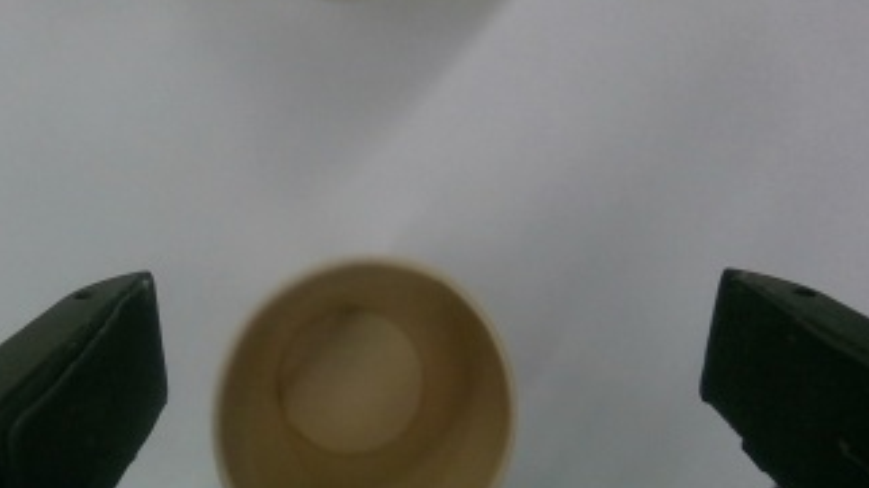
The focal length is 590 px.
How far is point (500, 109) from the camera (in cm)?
23.7
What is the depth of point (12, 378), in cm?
6.3
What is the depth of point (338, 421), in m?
0.217
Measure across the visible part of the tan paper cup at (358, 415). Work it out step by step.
True size ≈ 7.4 cm
Endpoints: (217, 415), (511, 415)
Size in pixels = 511 - 217 = 294 px
